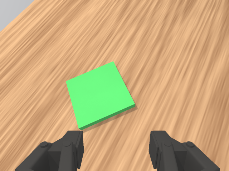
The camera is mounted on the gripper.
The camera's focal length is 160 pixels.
the tile @ (98, 95) lateral position vs fingertips ... Left: 2.0 cm
the tile @ (98, 95) depth along approach from the jaw tips ... 7.9 cm
